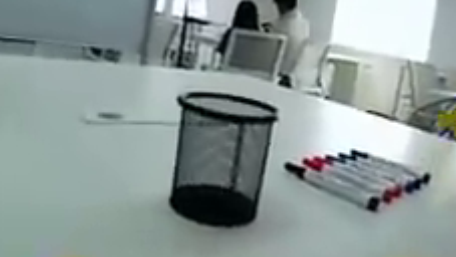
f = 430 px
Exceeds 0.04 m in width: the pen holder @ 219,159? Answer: yep
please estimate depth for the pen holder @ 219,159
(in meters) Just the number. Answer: 0.34
